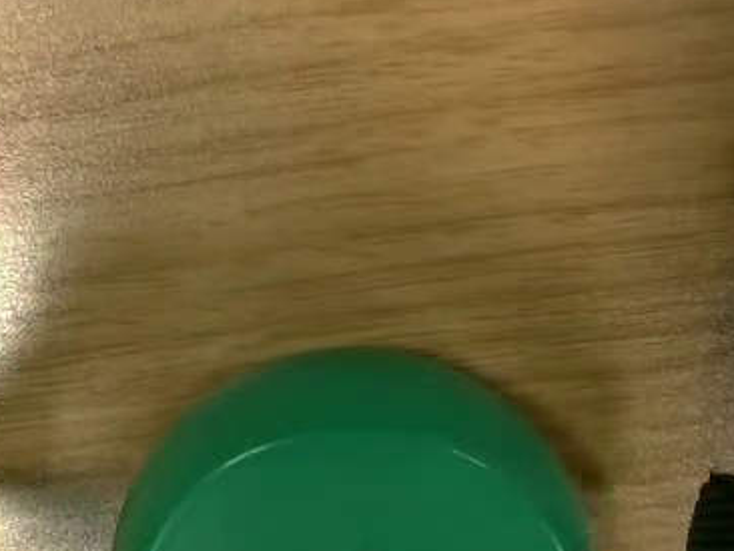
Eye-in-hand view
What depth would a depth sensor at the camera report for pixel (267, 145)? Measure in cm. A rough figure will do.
9 cm
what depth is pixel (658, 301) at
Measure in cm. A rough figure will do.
10 cm
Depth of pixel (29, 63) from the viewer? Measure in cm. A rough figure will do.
9 cm
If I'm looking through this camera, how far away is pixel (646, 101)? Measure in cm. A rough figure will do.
9 cm
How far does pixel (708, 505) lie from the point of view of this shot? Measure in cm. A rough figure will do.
9 cm
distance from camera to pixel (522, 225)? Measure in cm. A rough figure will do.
10 cm
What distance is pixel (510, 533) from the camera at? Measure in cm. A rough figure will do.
9 cm
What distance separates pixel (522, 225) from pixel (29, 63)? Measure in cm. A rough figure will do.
6 cm
